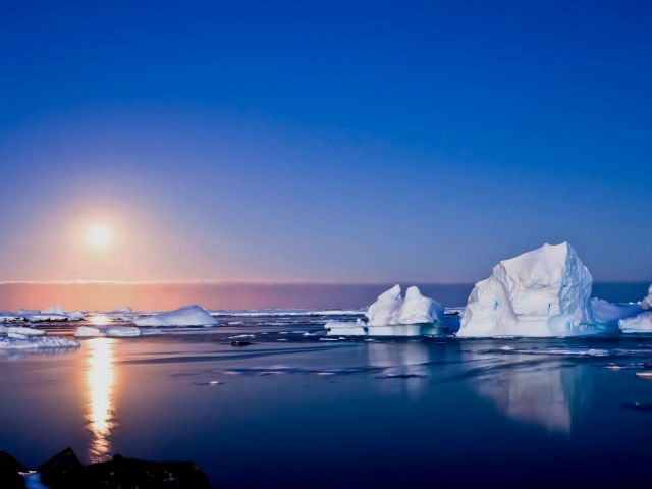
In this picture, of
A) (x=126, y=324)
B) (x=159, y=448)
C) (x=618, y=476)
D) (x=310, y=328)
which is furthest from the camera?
(x=126, y=324)

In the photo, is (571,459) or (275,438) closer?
(571,459)

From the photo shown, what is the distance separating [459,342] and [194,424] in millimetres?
17809

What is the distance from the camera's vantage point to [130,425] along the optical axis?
8836mm

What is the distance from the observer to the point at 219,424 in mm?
8680

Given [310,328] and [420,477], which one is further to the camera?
[310,328]

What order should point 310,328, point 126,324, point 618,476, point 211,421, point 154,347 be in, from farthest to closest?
point 126,324
point 310,328
point 154,347
point 211,421
point 618,476

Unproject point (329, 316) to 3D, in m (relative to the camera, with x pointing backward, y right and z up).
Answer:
(-78.56, 0.46, -9.32)

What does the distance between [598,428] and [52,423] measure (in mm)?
7800

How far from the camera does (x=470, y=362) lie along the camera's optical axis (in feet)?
55.2

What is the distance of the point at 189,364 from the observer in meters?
17.4

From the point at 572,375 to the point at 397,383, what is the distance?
13.1ft

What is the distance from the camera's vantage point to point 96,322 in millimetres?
59938

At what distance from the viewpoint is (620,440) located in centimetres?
742

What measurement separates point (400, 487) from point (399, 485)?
6 centimetres

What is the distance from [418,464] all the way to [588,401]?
4950 millimetres

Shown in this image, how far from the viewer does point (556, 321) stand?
26281mm

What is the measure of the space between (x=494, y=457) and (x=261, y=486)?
2.66 meters

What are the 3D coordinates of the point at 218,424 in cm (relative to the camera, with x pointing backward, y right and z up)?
(-868, -154, -258)

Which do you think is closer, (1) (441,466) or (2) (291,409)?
(1) (441,466)

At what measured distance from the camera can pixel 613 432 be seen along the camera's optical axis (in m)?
7.88

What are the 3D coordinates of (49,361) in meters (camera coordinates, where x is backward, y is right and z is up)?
(-19.09, -8.72, -3.68)

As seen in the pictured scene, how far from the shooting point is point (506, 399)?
10445 millimetres
